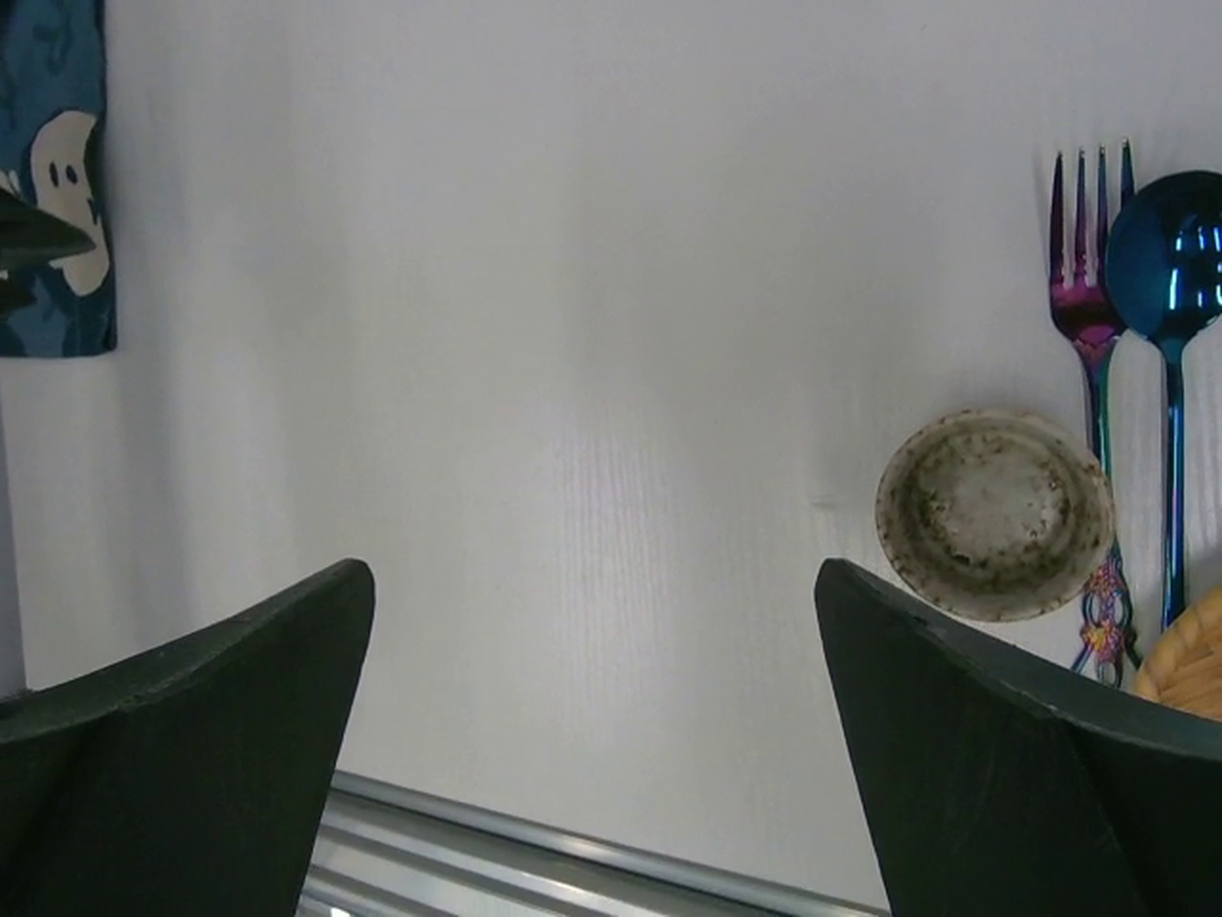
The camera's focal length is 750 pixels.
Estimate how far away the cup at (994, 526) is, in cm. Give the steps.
True span: about 7.1 cm
Edges: (994, 409), (994, 621)
Span in pixels = 621 - 409 = 212 px
Distance from the camera = focal length * true span / span in pixels = 750 * 7.1 / 212 = 25.1 cm
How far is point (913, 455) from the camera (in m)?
0.263
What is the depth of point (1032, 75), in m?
0.264
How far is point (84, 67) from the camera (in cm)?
53.9
